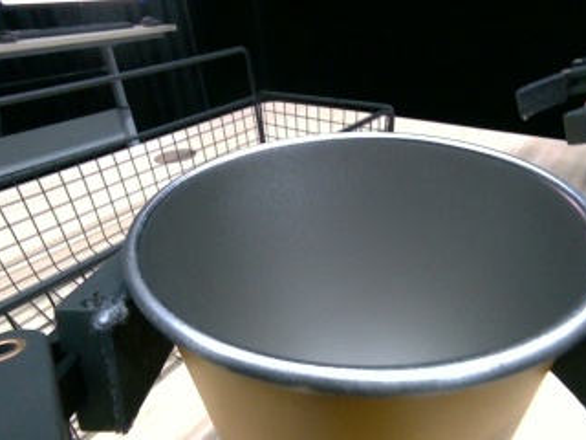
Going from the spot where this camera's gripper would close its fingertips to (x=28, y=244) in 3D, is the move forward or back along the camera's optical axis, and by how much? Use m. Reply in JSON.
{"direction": "forward", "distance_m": 0.218}

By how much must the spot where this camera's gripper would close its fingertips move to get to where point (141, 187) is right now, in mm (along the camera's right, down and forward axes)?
(-167, -40, 297)

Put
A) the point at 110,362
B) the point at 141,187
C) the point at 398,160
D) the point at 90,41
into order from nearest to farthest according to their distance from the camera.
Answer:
the point at 110,362 < the point at 398,160 < the point at 141,187 < the point at 90,41

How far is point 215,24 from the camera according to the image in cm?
146.1

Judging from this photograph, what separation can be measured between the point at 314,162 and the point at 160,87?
254.4cm

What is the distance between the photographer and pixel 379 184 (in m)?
0.090

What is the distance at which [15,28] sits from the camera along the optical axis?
1.671 metres

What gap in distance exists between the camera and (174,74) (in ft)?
7.906

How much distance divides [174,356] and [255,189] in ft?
0.493

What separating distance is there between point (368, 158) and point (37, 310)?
0.251m

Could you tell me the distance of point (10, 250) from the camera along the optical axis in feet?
1.068

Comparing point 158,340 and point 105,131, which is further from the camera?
point 105,131

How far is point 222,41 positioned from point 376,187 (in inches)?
62.03

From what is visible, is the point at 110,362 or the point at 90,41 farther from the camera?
the point at 90,41

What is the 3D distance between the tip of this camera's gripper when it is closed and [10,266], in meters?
0.288

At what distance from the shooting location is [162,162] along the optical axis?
466mm

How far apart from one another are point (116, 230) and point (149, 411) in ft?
0.616

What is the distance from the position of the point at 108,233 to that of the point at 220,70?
1317 millimetres

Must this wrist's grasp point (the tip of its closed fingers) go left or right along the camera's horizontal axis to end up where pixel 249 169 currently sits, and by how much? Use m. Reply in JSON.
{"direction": "left", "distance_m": 0.025}

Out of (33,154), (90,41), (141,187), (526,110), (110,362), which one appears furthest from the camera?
(33,154)

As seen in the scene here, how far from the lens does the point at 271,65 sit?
1642 millimetres

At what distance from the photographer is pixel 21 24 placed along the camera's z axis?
168.1 cm

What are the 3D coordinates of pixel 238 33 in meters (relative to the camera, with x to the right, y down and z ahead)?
(-0.203, -0.706, 1.516)

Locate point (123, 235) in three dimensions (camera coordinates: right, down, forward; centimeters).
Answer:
(-13.6, 1.3, 32.6)

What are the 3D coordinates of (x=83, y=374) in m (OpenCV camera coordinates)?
(-0.036, 0.027, 0.069)

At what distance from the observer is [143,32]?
161.8 centimetres

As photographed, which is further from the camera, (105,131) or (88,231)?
(105,131)
